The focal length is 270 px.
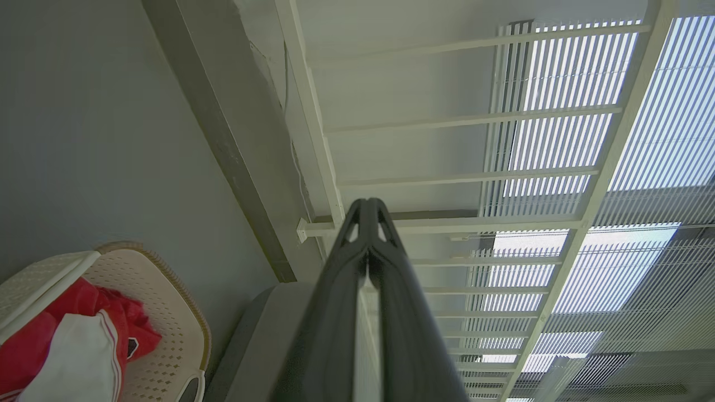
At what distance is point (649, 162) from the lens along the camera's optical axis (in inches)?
36.83

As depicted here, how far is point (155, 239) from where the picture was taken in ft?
1.715

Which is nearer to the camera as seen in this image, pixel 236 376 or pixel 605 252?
pixel 236 376

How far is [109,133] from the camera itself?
44.7 cm

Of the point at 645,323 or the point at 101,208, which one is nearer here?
the point at 101,208

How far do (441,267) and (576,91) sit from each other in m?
0.808

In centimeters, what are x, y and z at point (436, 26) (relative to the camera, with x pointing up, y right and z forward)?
(48.8, 23.5, 79.2)

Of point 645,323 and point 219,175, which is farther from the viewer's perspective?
point 645,323

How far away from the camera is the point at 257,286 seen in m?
0.864

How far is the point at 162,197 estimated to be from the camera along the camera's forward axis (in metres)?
0.543

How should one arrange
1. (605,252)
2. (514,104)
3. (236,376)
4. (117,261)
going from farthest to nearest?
1. (605,252)
2. (514,104)
3. (236,376)
4. (117,261)

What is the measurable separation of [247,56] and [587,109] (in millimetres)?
920

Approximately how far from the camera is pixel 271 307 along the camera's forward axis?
27.65 inches

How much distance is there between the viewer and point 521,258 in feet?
3.494

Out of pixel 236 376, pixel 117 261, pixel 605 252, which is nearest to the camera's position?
pixel 117 261

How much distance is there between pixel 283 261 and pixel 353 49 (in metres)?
0.727

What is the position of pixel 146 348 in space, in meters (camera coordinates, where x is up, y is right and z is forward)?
(-0.258, -0.348, 0.437)

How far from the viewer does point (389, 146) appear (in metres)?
1.064

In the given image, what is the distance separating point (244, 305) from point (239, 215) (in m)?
0.261

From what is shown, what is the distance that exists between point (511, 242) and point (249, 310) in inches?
38.33

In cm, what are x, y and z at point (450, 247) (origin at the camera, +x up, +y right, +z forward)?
(-23.3, 40.3, 117.3)

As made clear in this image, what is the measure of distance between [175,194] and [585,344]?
215.5 centimetres

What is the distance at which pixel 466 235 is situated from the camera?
3.476ft
